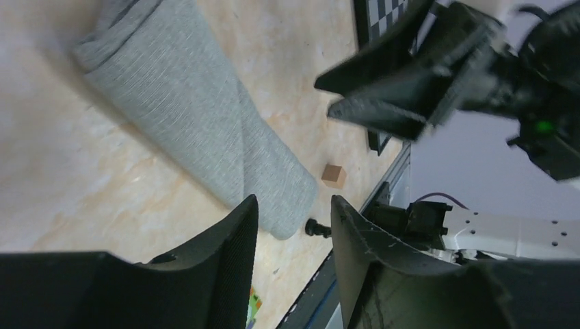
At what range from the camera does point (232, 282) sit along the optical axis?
81 mm

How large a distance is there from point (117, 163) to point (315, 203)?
11.05 inches

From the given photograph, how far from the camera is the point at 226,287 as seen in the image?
0.075 m

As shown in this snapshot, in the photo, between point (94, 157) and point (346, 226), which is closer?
point (346, 226)

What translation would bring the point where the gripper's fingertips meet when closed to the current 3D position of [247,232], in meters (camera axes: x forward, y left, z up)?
(-0.046, 0.016, -0.004)

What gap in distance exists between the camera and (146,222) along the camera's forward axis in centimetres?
21.2

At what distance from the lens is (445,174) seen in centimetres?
82.6

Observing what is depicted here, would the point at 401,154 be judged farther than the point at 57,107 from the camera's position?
Yes

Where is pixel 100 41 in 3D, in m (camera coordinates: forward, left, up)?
(0.148, 0.099, 0.062)

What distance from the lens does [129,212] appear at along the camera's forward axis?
0.658 feet

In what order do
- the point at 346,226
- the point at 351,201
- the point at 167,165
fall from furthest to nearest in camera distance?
the point at 351,201, the point at 167,165, the point at 346,226

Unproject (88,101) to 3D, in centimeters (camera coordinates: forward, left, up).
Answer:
(17.1, 12.1, 3.7)

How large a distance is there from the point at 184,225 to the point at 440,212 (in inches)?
17.87

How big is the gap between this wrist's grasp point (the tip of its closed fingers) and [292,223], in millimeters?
169

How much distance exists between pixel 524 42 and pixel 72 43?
13.08 inches

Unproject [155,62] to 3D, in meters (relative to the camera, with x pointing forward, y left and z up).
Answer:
(0.166, 0.079, 0.058)

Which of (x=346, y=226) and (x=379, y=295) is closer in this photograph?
(x=379, y=295)

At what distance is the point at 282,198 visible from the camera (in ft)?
0.954

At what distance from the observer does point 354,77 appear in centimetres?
27.0

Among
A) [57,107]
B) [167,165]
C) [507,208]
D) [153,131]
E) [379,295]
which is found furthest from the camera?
[507,208]

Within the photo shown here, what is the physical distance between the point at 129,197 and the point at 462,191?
85.3 cm

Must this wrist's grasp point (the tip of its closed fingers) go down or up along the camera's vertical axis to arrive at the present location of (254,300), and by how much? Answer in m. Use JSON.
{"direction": "down", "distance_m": 0.120}

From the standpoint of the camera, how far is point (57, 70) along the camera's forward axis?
0.157 metres

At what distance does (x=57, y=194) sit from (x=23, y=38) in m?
0.082

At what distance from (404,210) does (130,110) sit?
53.3 cm

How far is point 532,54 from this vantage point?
0.240 m

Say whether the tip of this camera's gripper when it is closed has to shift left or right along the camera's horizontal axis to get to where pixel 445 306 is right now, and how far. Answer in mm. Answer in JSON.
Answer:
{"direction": "right", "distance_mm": 20}
